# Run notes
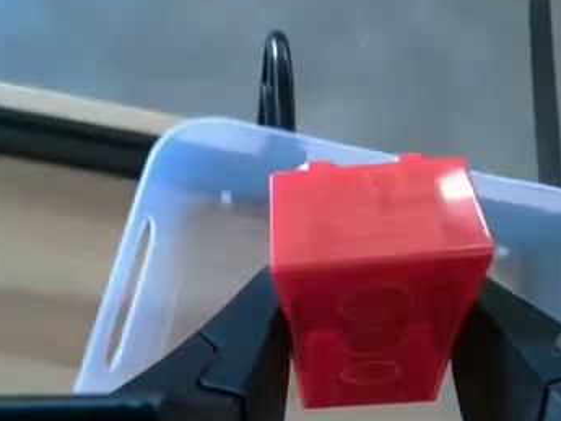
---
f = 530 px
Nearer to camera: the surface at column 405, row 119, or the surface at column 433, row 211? Of the surface at column 405, row 119 and the surface at column 433, row 211, the shallower in depth is the surface at column 433, row 211.
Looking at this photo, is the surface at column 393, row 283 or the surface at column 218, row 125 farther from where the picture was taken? Of the surface at column 393, row 283 and the surface at column 218, row 125, the one sitting further away is the surface at column 218, row 125.
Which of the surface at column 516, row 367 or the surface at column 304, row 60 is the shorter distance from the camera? The nearer to the camera, of the surface at column 516, row 367 and the surface at column 304, row 60, is the surface at column 516, row 367.
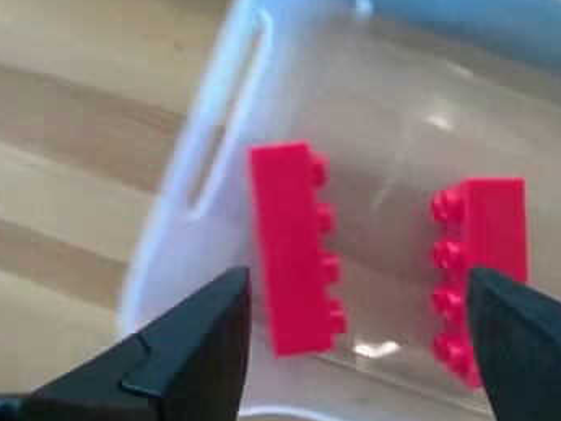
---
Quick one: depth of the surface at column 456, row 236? The surface at column 456, row 236 sits 6.8 inches from the camera.
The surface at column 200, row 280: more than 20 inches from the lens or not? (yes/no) no
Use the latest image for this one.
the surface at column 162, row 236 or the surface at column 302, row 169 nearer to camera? Between the surface at column 162, row 236 and the surface at column 302, row 169, the one closer to the camera is the surface at column 302, row 169.
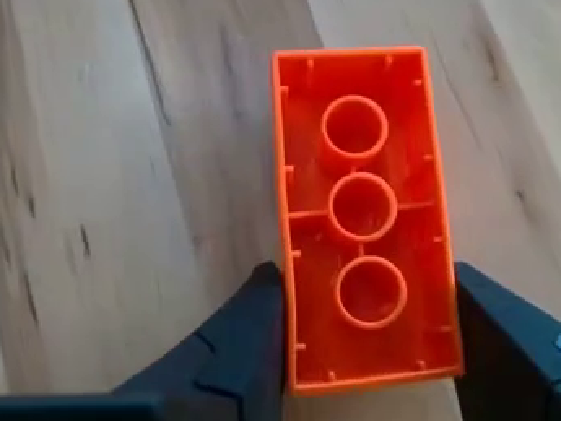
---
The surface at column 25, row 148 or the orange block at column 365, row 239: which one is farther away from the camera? Comparing the surface at column 25, row 148 with the orange block at column 365, row 239, the object at greater depth is the surface at column 25, row 148.
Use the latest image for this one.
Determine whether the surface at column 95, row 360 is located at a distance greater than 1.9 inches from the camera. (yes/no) yes
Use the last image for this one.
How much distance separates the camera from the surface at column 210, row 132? The surface at column 210, row 132 lies at roughly 4.9 inches from the camera.
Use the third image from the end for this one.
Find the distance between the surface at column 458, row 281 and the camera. The surface at column 458, row 281 sits 3.0 inches from the camera.
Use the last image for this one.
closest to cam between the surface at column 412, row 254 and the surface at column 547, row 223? When the surface at column 412, row 254 and the surface at column 547, row 223 are compared by distance to the camera, the closer is the surface at column 412, row 254.
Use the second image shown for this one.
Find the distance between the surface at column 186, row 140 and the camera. Seen from the camera, the surface at column 186, row 140 lies at a depth of 7.9 inches.
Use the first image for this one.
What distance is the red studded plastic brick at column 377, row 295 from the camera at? The scene depth at the red studded plastic brick at column 377, row 295 is 3.0 inches.
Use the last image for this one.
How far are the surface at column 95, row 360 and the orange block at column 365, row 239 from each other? The 3D distance between the surface at column 95, row 360 and the orange block at column 365, row 239 comes to 2.5 inches.
